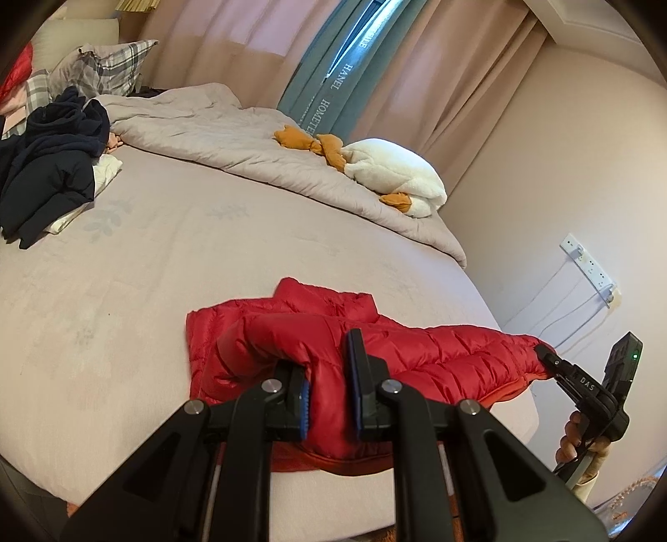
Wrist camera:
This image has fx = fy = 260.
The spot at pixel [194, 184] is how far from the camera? About 56.0 centimeters.
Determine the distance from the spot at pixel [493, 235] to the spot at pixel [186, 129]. About 155.9 centimeters.
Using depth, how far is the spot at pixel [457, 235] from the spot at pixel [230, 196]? About 143.3 centimeters.
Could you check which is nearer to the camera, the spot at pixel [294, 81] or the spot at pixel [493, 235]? The spot at pixel [294, 81].
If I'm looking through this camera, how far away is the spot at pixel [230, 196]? About 59.6 centimeters.
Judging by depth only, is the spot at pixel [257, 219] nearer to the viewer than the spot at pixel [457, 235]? Yep.
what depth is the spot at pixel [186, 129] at About 63.3 centimeters.
